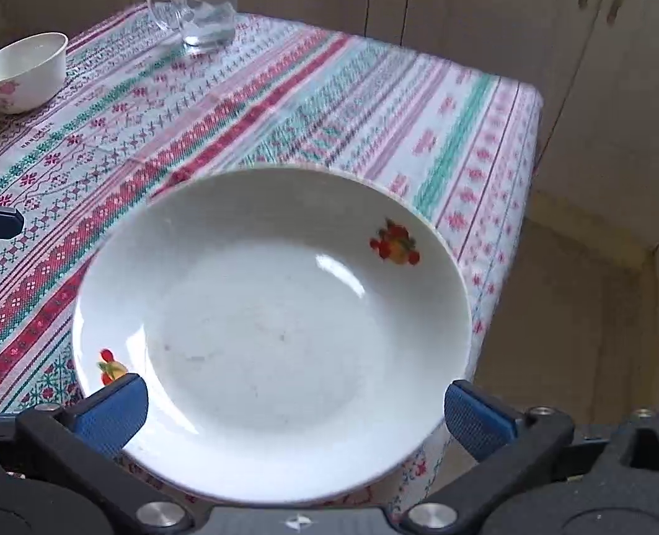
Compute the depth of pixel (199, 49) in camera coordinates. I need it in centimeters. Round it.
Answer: 46cm.
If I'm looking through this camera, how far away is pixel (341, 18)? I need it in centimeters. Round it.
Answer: 95cm.
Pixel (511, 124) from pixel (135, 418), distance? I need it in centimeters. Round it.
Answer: 39cm.
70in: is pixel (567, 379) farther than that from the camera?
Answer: No.
